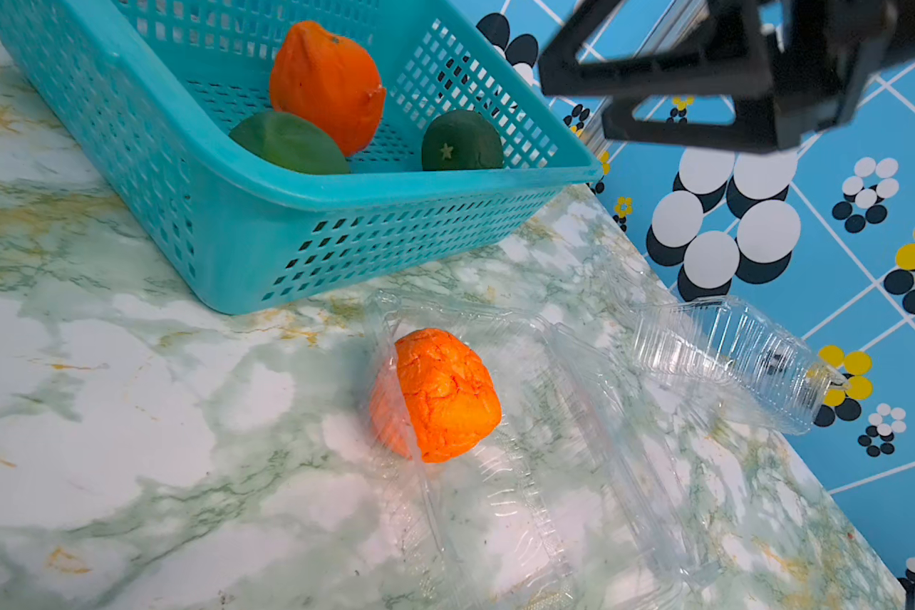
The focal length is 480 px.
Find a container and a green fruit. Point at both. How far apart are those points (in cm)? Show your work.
Container: pixel (553, 554), depth ≈ 27.7 cm
Green fruit: pixel (463, 145), depth ≈ 40.0 cm
Offset across the image ≈ 28.2 cm
Depth offset = 40.0 - 27.7 = 12.3 cm
Distance = √(offset across the image² + depth offset²) = √(28.2² + 12.3²) = 30.8 cm
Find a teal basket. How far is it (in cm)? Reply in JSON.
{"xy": [145, 50], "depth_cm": 15.4}
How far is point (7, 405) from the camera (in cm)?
16.8
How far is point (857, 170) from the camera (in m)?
0.596
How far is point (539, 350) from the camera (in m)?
0.400
